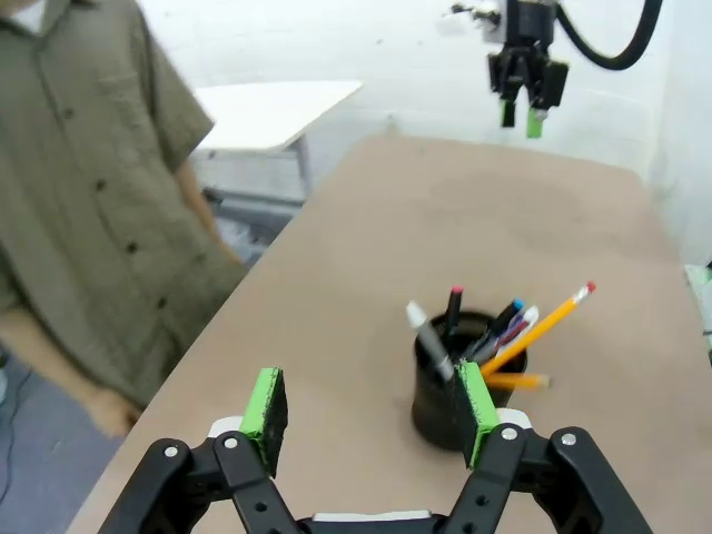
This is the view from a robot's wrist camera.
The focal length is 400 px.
Prompt: Is it point x=246, y=332 or the silver pen near x=428, y=338 that's closer to the camera?
Response: silver pen near x=428, y=338

Prompt: How much larger is the depth of point x=403, y=59 than that of point x=250, y=124 in cm? Leave out the unit.
Response: 57.0

Prompt: how far is the pen holder near x=431, y=391 from the silver pen near x=428, y=338 in real life
[cm] Leave out the unit.
Response: 4.1

Prompt: Tell me the distance from the camera to the pink-tipped pen near x=454, y=306. [cm] Leave out the unit.
Response: 29.5

Prompt: depth of the pen holder near x=431, y=391
[cm] Leave out the unit.
Response: 26.4

Prompt: Point x=339, y=366: less than 80 centimetres from camera?
Response: yes

